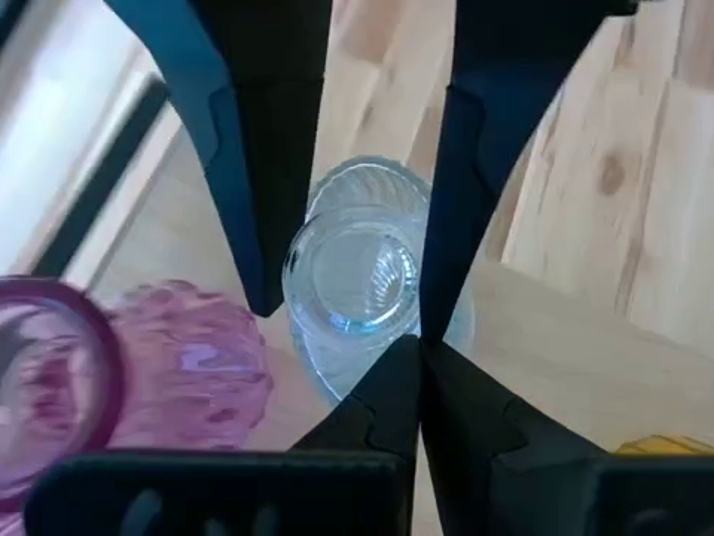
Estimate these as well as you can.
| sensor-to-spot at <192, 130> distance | 3.4in |
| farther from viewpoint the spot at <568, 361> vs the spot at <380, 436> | the spot at <568, 361> |
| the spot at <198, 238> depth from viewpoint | 7.8in |
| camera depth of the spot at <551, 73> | 2.5in |
